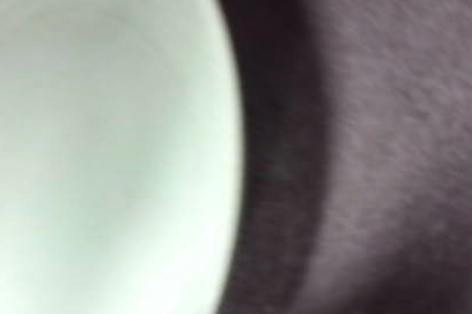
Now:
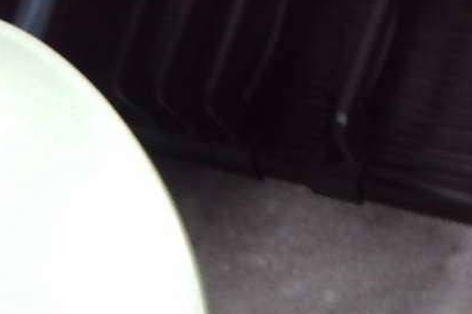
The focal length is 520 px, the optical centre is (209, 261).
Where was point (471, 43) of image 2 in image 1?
out of view
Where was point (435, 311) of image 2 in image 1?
out of view
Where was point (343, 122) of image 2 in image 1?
out of view
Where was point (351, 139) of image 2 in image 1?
out of view
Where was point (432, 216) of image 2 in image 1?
out of view
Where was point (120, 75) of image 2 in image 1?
out of view
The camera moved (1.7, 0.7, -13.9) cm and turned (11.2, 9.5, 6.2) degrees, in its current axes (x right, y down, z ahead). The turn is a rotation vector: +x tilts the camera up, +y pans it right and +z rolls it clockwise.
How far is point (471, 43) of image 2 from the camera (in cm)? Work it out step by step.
In image 1: out of view, so can't triangulate
Depth by eye: about 22.6 cm
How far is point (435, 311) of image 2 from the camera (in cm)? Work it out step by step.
In image 1: out of view, so can't triangulate
Depth by eye: about 22.4 cm
